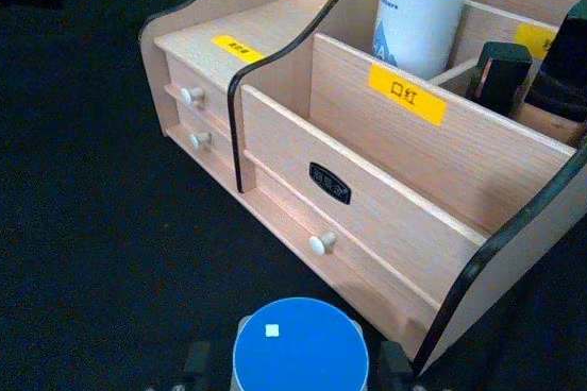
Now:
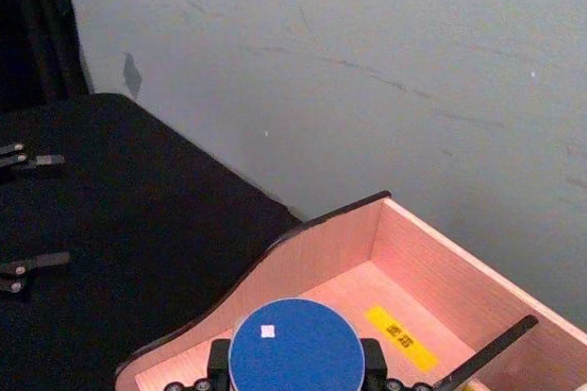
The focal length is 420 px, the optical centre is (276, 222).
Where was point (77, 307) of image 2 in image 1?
[92, 77]
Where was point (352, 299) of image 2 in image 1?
[311, 2]
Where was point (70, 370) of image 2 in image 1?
[96, 106]
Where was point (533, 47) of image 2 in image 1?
out of view
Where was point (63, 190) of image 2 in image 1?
[58, 17]
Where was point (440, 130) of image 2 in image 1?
out of view
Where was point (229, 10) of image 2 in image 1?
out of view
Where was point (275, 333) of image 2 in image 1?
moved
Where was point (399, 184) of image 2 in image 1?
out of view
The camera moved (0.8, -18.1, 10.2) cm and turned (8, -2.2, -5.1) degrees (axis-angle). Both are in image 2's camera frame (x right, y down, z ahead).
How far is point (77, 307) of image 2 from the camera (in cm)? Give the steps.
Match in image 1: (92, 77)
Lens distortion: small
Without the rotation = (92, 77) rotated by (-8, 2.2, 5.1) degrees = (128, 128)
Parallax in y = 128 − 307 = -179 px
Pixels from centre = 128 − 222 = -94 px
Depth = (focal length × move down − pixels from centre × move ahead) ÷ parallax = (420 × (-18.1) − (-94) × 10.2) ÷ (-179) = (-7602 − (-958.8)) ÷ (-179) = -6643.2 ÷ (-179) = 37.1 cm
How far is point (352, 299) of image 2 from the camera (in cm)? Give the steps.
Match in image 1: (311, 2)
Lens distortion: small
Without the rotation = (311, 2) rotated by (-8, 2.2, 5.1) degrees = (341, 76)
Parallax in y = 76 − 299 = -223 px
Pixels from centre = 76 − 222 = -146 px
Depth = (focal length × move down − pixels from centre × move ahead) ÷ parallax = (420 × (-18.1) − (-146) × 10.2) ÷ (-223) = (-7602 − (-1489.2)) ÷ (-223) = -6112.8 ÷ (-223) = 27.4 cm
